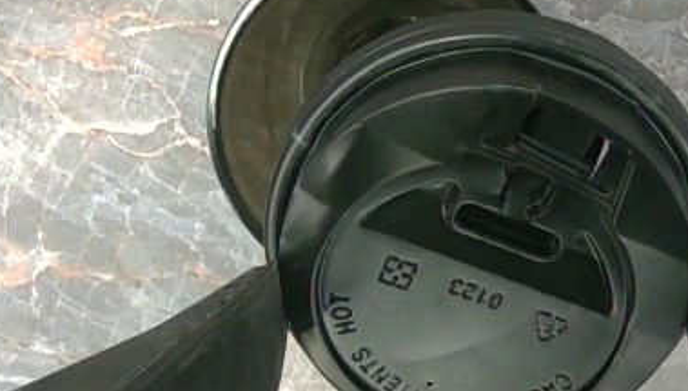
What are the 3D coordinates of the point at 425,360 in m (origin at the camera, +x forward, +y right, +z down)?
(0.150, 0.016, 0.032)

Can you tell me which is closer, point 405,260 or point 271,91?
point 405,260

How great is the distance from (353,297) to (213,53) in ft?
0.526

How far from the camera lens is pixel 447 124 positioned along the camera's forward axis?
132 millimetres

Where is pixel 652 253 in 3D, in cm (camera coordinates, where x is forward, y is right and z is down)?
(13.4, 5.5, 1.0)

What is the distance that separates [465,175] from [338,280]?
31mm

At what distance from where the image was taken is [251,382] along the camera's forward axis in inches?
5.12

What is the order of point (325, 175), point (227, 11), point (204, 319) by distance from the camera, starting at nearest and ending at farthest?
point (204, 319), point (325, 175), point (227, 11)

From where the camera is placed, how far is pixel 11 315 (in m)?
0.316

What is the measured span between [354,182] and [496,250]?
0.028m

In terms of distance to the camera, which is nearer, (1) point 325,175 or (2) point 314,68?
(1) point 325,175

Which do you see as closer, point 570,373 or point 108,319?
point 570,373

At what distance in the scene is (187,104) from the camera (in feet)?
0.954

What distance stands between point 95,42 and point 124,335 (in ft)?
0.355

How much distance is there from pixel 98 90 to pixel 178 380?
0.209 metres

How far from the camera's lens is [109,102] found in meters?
0.293

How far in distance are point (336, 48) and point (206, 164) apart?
12.0cm

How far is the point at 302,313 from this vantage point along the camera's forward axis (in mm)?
151

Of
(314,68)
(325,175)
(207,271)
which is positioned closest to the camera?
(325,175)

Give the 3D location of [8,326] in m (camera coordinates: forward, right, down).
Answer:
(0.317, -0.121, 0.048)

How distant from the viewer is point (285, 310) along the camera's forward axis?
15.2cm

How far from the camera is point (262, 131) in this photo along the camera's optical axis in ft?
0.632

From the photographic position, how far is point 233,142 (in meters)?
0.194
